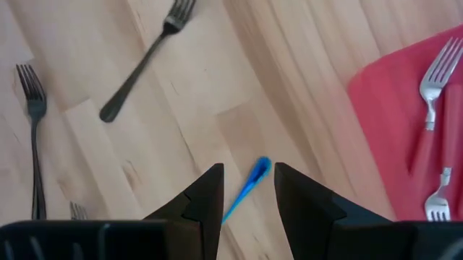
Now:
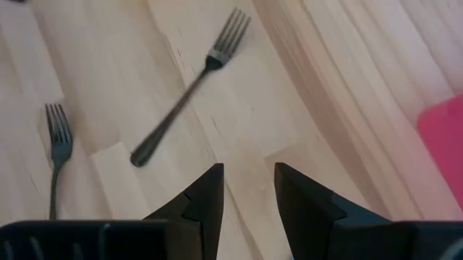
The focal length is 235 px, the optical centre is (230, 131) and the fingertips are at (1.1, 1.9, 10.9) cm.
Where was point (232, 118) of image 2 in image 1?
[188, 79]
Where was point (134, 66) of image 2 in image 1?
[98, 29]
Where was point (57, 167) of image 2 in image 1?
[35, 122]
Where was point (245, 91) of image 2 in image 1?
[199, 54]
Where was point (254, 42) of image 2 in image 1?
[207, 5]
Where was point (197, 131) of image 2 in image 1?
[158, 90]
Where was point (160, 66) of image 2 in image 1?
[121, 29]
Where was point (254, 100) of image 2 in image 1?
[207, 63]
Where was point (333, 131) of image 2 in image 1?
[275, 92]
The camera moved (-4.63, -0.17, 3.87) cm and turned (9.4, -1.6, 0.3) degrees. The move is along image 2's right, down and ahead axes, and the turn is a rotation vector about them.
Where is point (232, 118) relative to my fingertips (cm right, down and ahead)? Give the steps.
Match in image 1: (188, 79)
Lens distortion: small
Without the rotation = (188, 79) rotated by (-9.4, 1.6, -0.3) degrees = (195, 119)
Parallax in x = 195 − 232 = -37 px
Pixels from centre = 195 − 230 = -35 px
Depth = (focal length × move right − pixels from centre × move ahead) / parallax = (235 × (-4.63) − (-35) × 3.87) / (-37) = (-1088.05 − (-135.45)) / (-37) = -952.6 / (-37) = 25.7 cm
Right of the camera = (x − centre x) × depth / focal length = (232 − 230) × 25.7 / 235 = 0.2 cm
Down from the camera = (y − centre y) × depth / focal length = (118 − 131) × 25.7 / 235 = -1.4 cm
Offset = (right, down, depth) − fingertips = (0.2, -1.4, 25.7) − (1.1, 1.9, 10.9) = (-0.9, -3.3, 14.8) cm
Would closing now pinch that exact spot? no
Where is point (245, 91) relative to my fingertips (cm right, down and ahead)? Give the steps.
Match in image 1: (199, 54)
Lens distortion: small
Without the rotation = (199, 54) rotated by (-9.4, 1.6, -0.3) degrees = (206, 95)
Parallax in x = 206 − 245 = -39 px
Pixels from centre = 206 − 230 = -24 px
Depth = (focal length × move right − pixels from centre × move ahead) / parallax = (235 × (-4.63) − (-24) × 3.87) / (-39) = (-1088.05 − (-92.88)) / (-39) = -995.17 / (-39) = 25.5 cm
Right of the camera = (x − centre x) × depth / focal length = (245 − 230) × 25.5 / 235 = 1.6 cm
Down from the camera = (y − centre y) × depth / focal length = (91 − 131) × 25.5 / 235 = -4.3 cm
Offset = (right, down, depth) − fingertips = (1.6, -4.3, 25.5) − (1.1, 1.9, 10.9) = (0.5, -6.2, 14.6) cm
Would closing now pinch that exact spot? no
